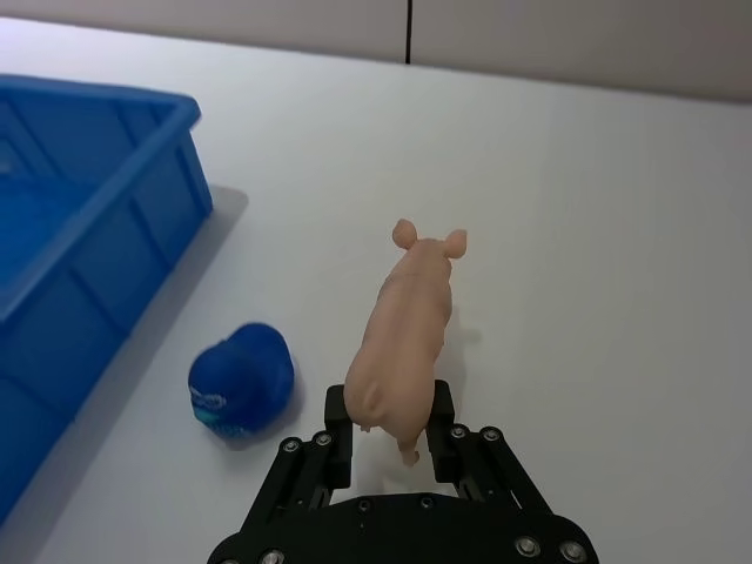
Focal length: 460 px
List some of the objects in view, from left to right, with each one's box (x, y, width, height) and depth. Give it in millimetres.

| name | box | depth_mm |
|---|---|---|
| blue plastic bin | [0, 76, 212, 446] | 209 |
| blue rubber duck | [189, 323, 105, 116] | 179 |

